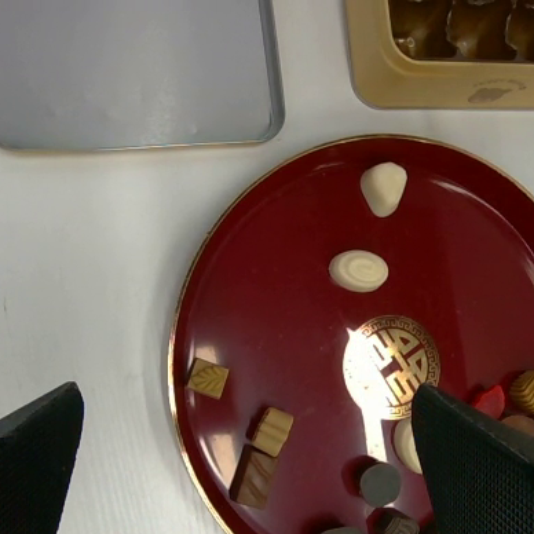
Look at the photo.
### Suppose the plate at pixel (485, 299) gets nudged to the right in the picture; would it end up more centred?
no

### Does the right half of the photo contain more or less of the plate at pixel (485, 299) than the left half?
more

